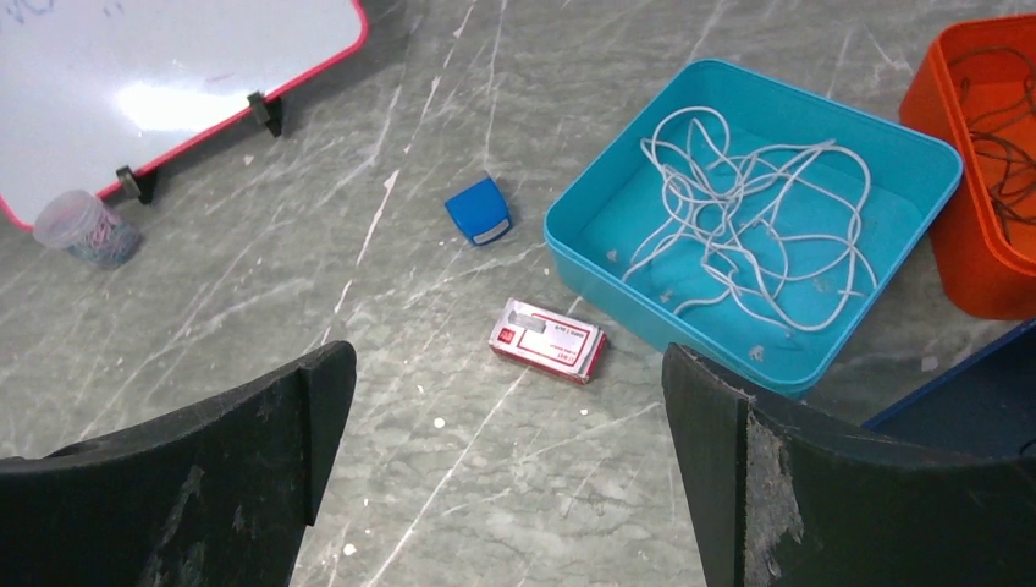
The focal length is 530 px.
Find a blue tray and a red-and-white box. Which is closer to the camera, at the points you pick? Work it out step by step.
Blue tray: pixel (602, 217), depth ≈ 39.9 cm
Red-and-white box: pixel (545, 339), depth ≈ 35.0 cm
Depths: 35.0 < 39.9
Answer: red-and-white box
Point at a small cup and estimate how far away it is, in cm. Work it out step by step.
Location: (81, 226)
Opposite edges: (76, 256), (102, 203)
Size in the image = sqrt((102 - 76)^2 + (256 - 203)^2) = 59 px
Physical size ≈ 5.4 cm
Distance from the camera = focal length * physical size / size in the image = 530 * 5.4 / 59 = 48.5 cm
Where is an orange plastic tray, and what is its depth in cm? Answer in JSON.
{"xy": [987, 265], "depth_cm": 28.0}
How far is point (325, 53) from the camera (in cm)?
50.8
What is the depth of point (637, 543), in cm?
29.7
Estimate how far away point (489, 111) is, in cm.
48.5
